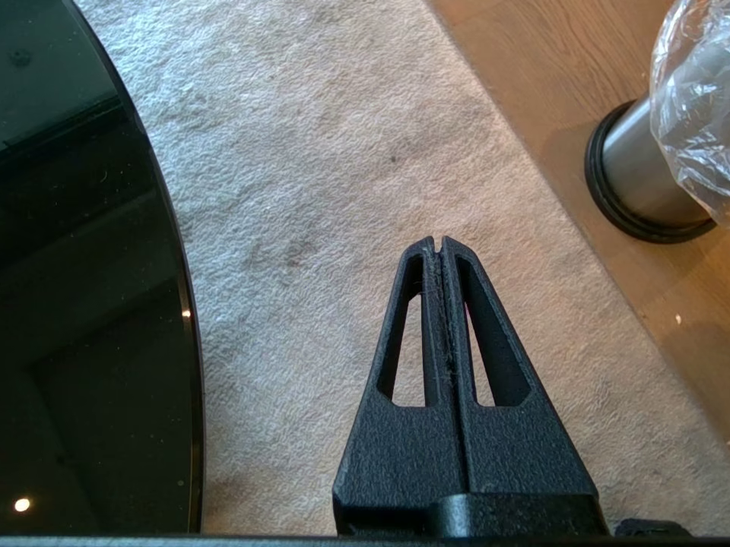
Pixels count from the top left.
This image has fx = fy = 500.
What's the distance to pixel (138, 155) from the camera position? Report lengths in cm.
Close to 27 centimeters.

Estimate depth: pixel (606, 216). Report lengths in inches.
Its depth is about 29 inches.

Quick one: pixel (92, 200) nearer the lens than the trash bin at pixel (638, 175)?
Yes.

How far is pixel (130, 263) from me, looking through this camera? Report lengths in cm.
Looks like 26 centimeters.

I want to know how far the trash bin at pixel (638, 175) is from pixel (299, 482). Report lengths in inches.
roughly 24 inches

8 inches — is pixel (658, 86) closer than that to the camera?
No.

